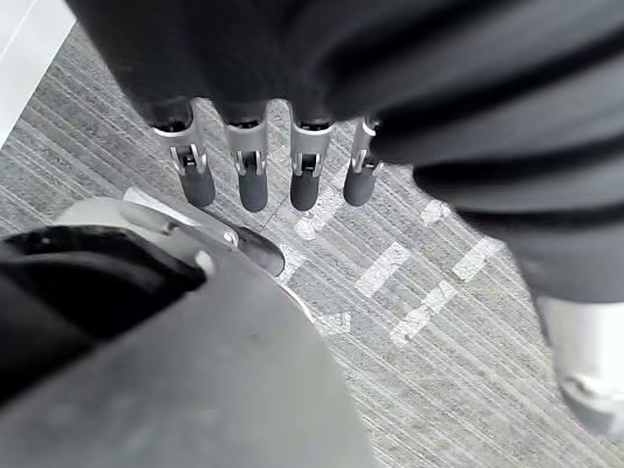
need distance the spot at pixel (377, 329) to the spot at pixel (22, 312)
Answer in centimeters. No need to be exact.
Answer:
68cm
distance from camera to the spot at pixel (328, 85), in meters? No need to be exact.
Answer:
0.07m
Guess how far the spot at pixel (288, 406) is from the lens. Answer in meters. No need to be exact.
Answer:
0.10m
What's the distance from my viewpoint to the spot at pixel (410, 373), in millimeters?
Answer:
720mm
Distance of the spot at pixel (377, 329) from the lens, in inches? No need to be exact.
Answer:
27in
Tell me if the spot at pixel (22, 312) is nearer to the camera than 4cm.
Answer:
no
